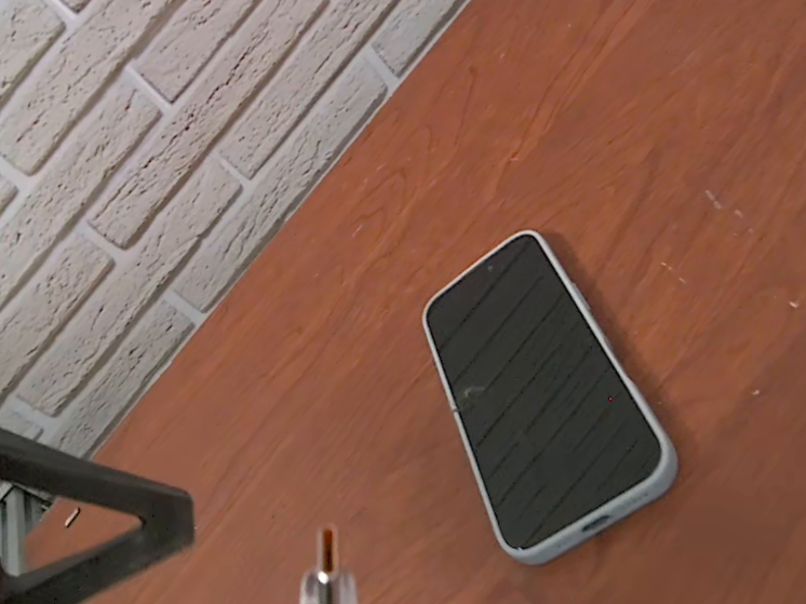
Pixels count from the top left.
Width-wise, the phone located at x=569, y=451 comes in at 0.074m.
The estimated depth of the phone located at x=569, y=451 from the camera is 0.292m.
